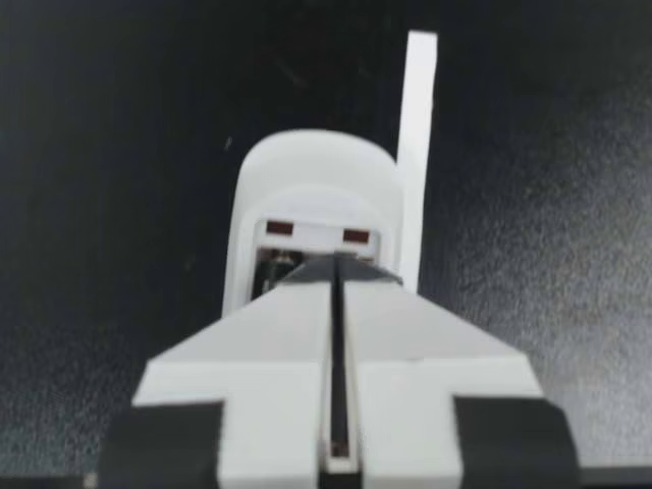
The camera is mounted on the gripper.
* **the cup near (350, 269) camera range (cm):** No cup in view.
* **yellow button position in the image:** Not in frame.
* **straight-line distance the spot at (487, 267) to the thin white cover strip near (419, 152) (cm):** 4
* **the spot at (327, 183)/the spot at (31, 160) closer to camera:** spot at (327, 183)
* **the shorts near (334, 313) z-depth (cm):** Can't see any shorts.
